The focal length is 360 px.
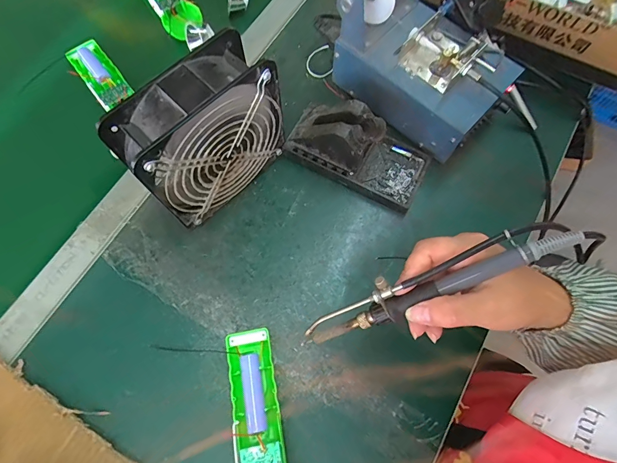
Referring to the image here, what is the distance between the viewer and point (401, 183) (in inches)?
16.27

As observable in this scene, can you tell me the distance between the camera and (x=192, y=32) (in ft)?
1.57

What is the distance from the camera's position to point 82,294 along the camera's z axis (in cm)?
38.0

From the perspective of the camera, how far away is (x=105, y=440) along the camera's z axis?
1.085ft

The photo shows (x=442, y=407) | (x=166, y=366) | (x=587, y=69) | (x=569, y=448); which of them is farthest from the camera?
(x=587, y=69)

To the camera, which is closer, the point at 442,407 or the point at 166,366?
the point at 166,366

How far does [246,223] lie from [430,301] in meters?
0.23

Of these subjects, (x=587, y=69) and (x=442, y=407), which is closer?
(x=442, y=407)

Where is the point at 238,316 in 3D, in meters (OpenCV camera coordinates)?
(-0.073, 0.089, 0.373)

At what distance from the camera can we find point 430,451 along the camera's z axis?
33.4 centimetres

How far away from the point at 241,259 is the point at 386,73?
0.842 feet

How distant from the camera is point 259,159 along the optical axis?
0.39m

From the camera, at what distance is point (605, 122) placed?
1.23 m

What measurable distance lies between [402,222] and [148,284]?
287mm

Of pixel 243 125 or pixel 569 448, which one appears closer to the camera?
pixel 569 448

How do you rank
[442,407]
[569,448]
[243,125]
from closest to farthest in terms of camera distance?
[569,448], [243,125], [442,407]

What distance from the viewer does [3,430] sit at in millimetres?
332

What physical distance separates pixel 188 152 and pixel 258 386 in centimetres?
21.6

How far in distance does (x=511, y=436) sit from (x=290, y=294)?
0.723 ft

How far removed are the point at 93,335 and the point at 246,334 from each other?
0.523ft

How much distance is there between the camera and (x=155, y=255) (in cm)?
39.4

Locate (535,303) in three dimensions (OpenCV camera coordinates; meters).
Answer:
(0.157, 0.050, 0.247)

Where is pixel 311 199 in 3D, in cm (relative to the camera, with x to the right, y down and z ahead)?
(0.3, -3.7, 41.7)
